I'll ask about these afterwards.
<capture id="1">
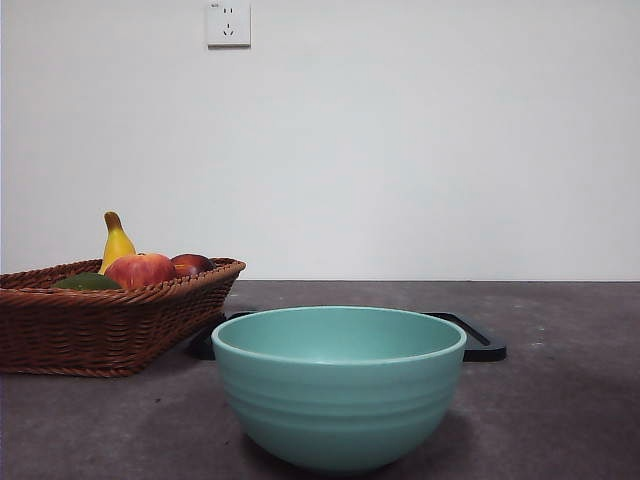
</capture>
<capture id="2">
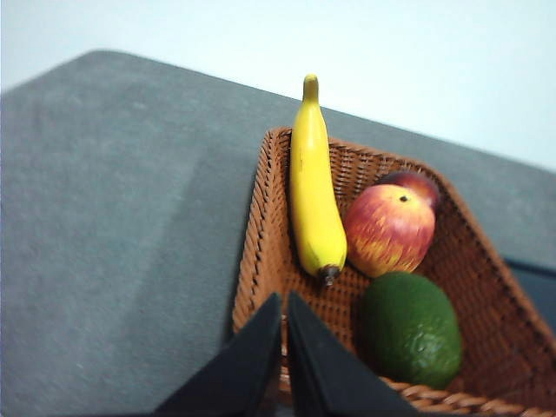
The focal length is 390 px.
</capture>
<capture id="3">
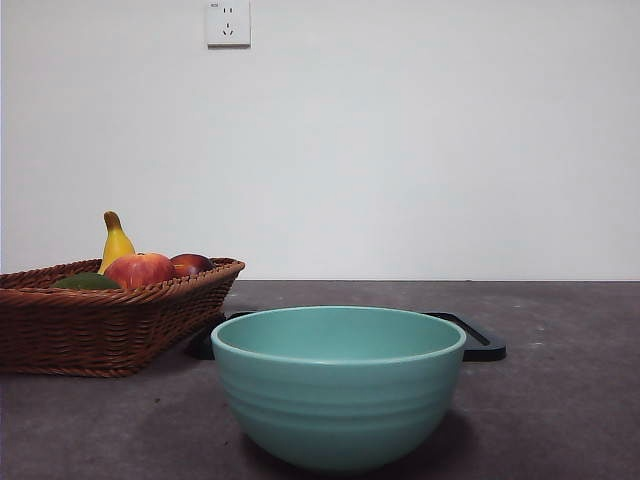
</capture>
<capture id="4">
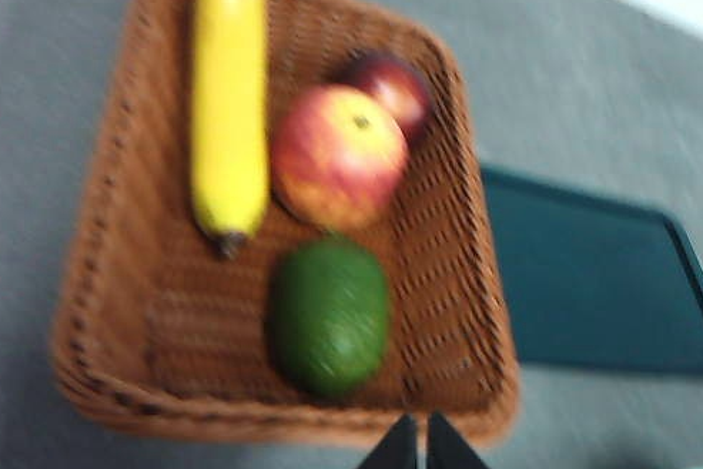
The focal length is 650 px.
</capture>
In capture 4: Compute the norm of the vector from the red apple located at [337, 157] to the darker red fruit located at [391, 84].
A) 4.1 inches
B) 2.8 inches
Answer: B)
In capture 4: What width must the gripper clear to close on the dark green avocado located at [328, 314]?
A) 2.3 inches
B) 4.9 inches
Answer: A)
